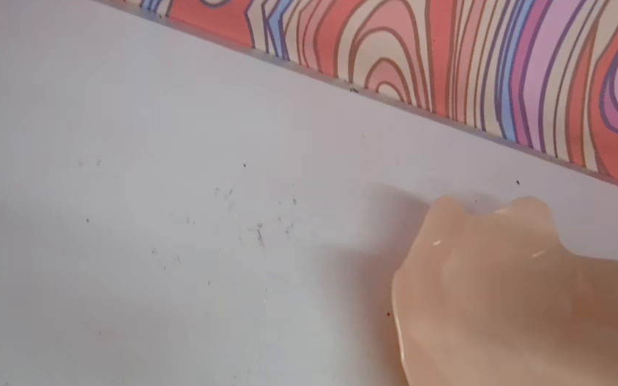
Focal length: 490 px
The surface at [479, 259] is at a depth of 426 millimeters.
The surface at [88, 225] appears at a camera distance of 342 millimeters.
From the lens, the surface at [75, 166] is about 369 millimeters away.
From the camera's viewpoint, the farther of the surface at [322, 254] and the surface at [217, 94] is the surface at [217, 94].
